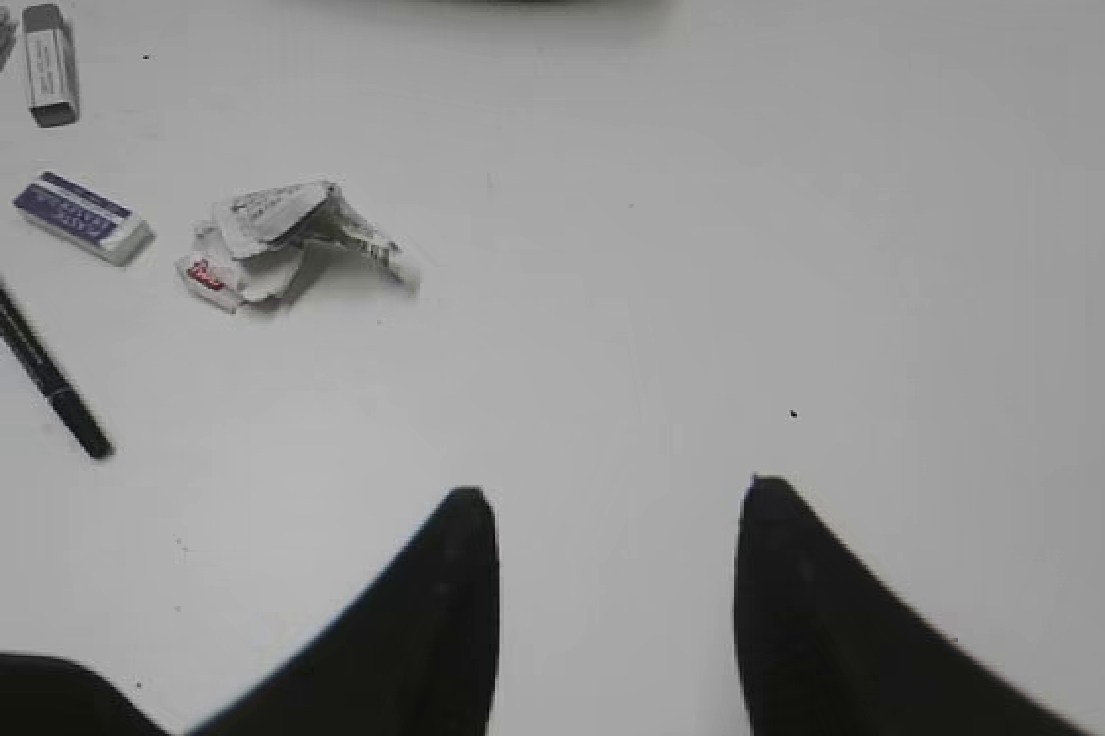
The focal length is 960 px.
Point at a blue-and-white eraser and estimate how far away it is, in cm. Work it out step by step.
Position in the image: (63, 207)
Opposite edges: (26, 190), (140, 247)
Size in pixels = sqrt((140 - 26)^2 + (247 - 190)^2) = 127 px
True size: about 5.0 cm
Depth = focal length * true size / size in pixels = 960 * 5.0 / 127 = 37.8 cm
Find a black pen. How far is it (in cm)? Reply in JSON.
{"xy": [20, 338], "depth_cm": 34.6}
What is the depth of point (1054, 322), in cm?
39.6
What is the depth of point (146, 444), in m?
0.340
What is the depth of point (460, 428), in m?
0.351
